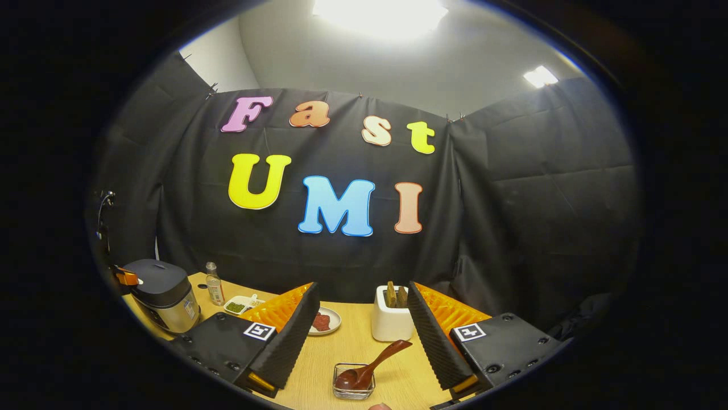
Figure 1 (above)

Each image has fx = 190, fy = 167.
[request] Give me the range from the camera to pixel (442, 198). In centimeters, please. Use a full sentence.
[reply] Measured from the camera, pixel (442, 198) is 104.1 centimetres away.
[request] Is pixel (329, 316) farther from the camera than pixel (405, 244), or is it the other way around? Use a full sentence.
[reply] Checking pixel (329, 316) against pixel (405, 244), the farther from the camera turns out to be pixel (405, 244).
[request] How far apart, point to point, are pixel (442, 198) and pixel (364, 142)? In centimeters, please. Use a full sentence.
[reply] The Euclidean distance from pixel (442, 198) to pixel (364, 142) measures 59.9 centimetres.
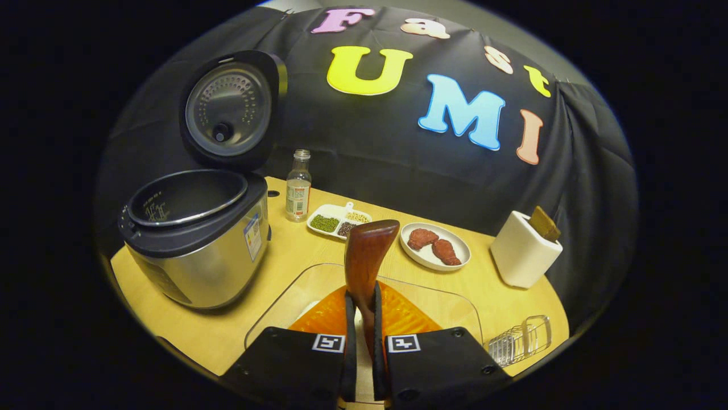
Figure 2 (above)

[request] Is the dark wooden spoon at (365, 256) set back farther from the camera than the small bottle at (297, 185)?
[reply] no
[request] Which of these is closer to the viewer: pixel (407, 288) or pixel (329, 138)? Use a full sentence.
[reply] Of pixel (329, 138) and pixel (407, 288), the one nearer the lens is pixel (407, 288).
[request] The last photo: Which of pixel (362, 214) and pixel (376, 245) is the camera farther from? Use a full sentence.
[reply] Checking pixel (362, 214) against pixel (376, 245), the farther from the camera turns out to be pixel (362, 214).
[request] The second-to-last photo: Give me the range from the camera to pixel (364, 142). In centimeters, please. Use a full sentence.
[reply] Seen from the camera, pixel (364, 142) lies at a depth of 101.5 centimetres.
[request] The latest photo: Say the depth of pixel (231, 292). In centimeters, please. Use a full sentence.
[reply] Along the camera's viewing axis, pixel (231, 292) is 16.1 centimetres out.
